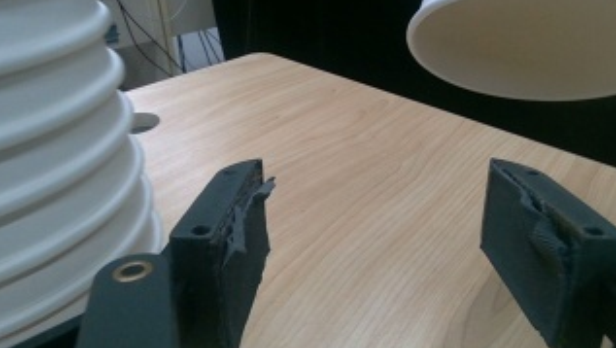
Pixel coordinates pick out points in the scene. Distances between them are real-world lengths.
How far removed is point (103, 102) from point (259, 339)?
0.565 feet

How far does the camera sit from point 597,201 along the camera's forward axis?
13.14 inches

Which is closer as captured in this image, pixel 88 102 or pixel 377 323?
pixel 88 102

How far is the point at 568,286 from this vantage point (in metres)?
0.069

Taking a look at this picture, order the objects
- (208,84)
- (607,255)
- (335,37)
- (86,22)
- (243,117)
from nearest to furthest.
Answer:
(607,255), (86,22), (243,117), (208,84), (335,37)

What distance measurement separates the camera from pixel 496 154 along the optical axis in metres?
0.392

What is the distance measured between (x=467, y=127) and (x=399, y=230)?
19.1 centimetres

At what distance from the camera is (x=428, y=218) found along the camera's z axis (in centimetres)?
31.7

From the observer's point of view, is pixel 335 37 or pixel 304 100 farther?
pixel 335 37

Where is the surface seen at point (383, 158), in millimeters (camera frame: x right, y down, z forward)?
(71, -14, 389)

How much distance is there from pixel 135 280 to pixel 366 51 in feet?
4.372

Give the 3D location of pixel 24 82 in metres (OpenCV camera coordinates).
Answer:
(-0.055, -0.018, 0.084)

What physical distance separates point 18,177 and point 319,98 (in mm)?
427

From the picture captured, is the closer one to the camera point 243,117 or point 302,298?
point 302,298

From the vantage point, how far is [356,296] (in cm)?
25.7

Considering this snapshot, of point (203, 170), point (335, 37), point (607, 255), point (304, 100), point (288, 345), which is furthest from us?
point (335, 37)

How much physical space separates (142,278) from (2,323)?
0.054 m

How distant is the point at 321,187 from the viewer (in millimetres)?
351

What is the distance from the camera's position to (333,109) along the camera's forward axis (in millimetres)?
475

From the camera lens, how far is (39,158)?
0.089 meters

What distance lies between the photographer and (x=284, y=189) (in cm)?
35.0

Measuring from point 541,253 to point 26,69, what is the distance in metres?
0.104

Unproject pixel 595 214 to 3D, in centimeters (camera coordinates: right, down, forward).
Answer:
(5.1, 0.7, 7.2)
